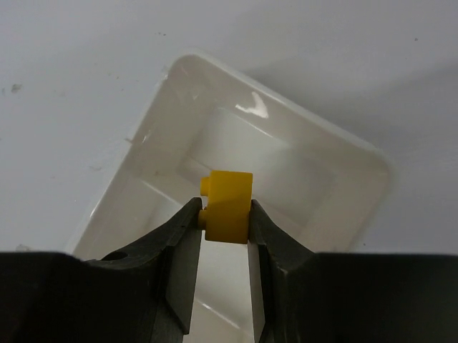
For the white tray near (322,181), what's the left/right correction for the gripper, in cm? A rough figure will do. -> Right: 8 cm
5 cm forward along the gripper axis — would that still leave it short of the white tray near (322,181)? Write 1 for yes and 0 for no. -> 1
